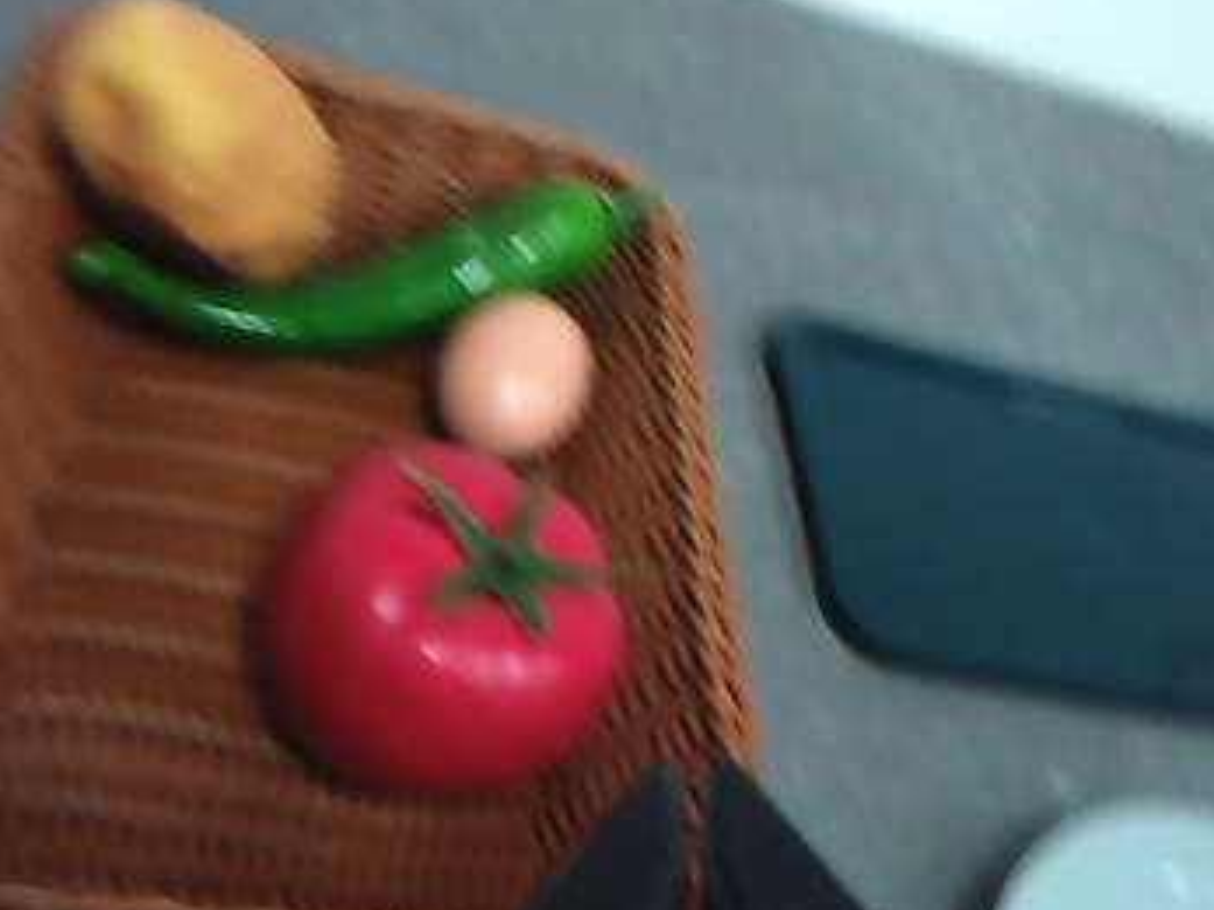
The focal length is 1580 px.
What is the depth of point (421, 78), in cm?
60.9
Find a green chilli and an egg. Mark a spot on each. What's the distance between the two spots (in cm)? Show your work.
Green chilli: at (372, 281), depth ≈ 46.0 cm
Egg: at (512, 376), depth ≈ 44.3 cm
Difference across the image ≈ 5.1 cm
Depth difference = 46.0 - 44.3 = 1.7 cm
Straight-line distance = √(difference across the image² + depth difference²) = √(5.1² + 1.7²) = 5.4 cm
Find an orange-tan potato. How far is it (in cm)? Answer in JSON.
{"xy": [197, 127], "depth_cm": 39.8}
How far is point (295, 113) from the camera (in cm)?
42.6
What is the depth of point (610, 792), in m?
0.380
